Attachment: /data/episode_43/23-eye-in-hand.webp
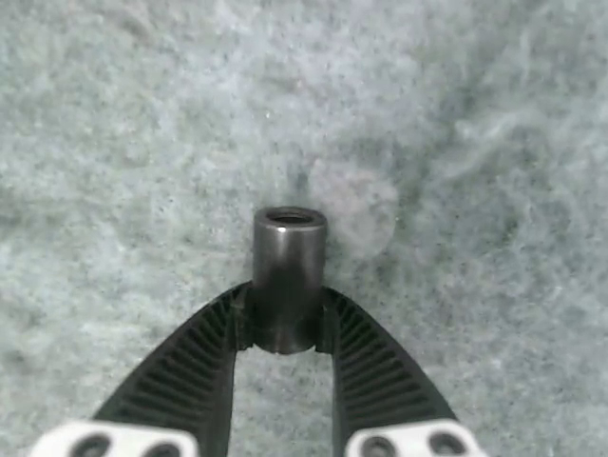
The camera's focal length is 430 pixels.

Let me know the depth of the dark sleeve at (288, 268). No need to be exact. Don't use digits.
One hundred nine millimetres
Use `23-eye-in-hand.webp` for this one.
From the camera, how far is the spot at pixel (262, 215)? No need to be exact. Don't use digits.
One hundred nineteen millimetres
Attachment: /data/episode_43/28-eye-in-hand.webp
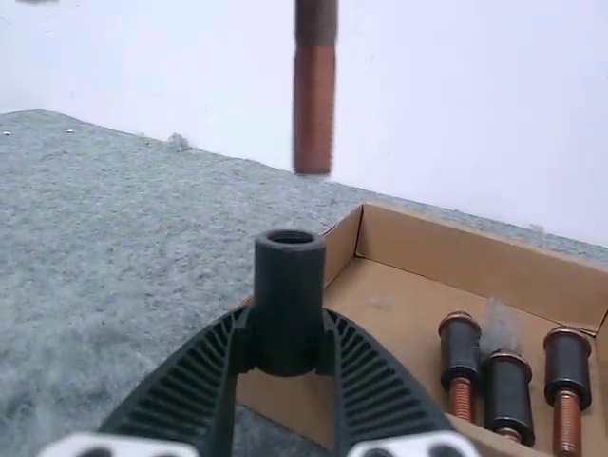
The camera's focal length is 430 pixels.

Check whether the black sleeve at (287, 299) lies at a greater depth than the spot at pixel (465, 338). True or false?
False
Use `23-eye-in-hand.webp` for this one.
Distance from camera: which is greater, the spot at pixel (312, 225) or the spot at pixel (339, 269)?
The spot at pixel (339, 269)
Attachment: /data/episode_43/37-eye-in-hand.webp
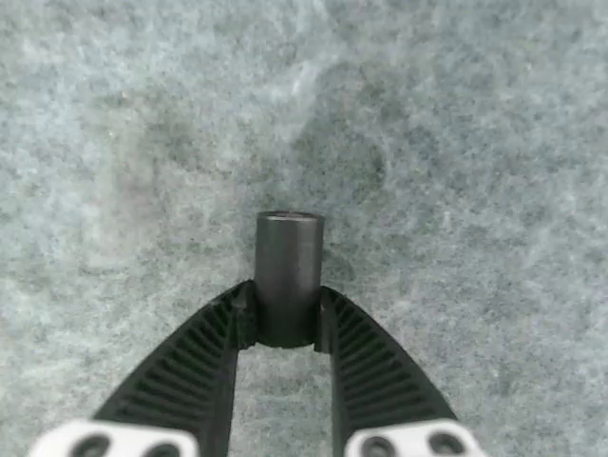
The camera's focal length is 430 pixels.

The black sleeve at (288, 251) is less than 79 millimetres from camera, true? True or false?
False
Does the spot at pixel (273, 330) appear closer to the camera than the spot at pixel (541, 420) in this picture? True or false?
True
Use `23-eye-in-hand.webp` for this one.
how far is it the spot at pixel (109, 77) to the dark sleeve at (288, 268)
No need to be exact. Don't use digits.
Seventy-five millimetres
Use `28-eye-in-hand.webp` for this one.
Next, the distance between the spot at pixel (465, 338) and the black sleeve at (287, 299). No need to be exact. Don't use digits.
One hundred twenty-six millimetres
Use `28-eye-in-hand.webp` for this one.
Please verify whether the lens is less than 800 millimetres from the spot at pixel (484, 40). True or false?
True
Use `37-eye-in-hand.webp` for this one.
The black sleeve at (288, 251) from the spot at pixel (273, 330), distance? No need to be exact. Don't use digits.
Twenty-three millimetres
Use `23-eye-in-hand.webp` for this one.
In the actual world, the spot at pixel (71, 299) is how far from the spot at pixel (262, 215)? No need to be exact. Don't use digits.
Sixty-five millimetres
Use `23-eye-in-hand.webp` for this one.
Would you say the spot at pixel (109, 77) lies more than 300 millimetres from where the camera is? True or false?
False
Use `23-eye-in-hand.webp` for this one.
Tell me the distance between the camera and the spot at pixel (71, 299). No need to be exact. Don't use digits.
One hundred thirty millimetres
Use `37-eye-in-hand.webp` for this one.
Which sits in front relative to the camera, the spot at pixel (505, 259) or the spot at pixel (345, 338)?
The spot at pixel (345, 338)
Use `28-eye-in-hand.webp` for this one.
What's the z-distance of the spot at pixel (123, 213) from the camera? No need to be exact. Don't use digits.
Three hundred forty-one millimetres
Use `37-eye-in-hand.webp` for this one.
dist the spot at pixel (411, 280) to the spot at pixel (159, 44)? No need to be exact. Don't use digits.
One hundred one millimetres
